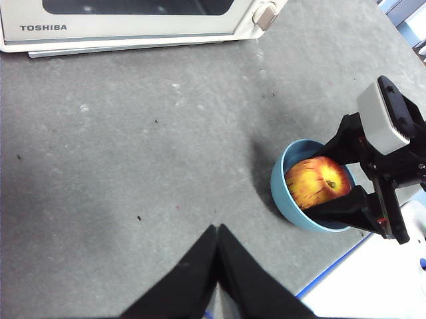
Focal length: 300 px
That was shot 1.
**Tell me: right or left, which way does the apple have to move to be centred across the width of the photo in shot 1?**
left

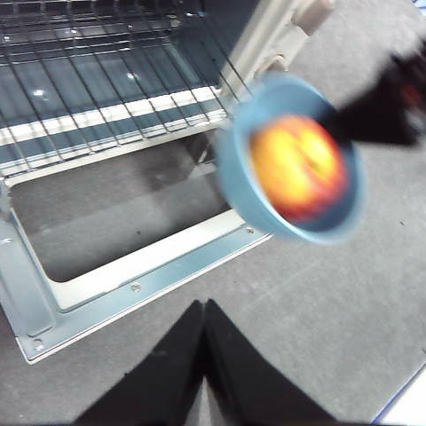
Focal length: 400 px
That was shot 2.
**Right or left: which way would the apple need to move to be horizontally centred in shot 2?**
left

